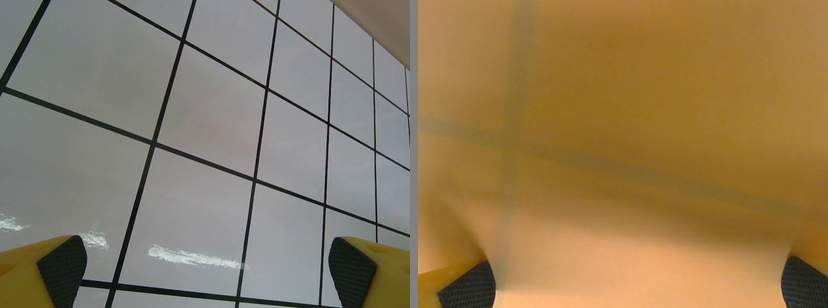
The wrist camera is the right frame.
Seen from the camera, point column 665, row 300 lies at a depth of 9.9 cm.
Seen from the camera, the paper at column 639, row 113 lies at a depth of 7.0 cm.
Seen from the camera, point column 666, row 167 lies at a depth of 7.7 cm.
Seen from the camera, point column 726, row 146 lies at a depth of 7.4 cm.
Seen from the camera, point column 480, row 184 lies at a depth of 8.0 cm.
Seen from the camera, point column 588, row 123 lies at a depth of 7.2 cm.
